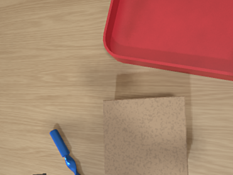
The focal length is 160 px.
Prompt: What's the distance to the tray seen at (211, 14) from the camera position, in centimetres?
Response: 17.1 cm

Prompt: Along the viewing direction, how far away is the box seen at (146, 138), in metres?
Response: 0.142 m

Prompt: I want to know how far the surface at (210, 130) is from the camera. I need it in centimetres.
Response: 15.5 cm

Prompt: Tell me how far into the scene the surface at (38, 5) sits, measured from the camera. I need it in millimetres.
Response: 255 mm

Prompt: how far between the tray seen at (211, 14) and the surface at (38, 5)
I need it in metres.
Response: 0.229 m

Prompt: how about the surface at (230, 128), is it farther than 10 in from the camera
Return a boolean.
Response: False

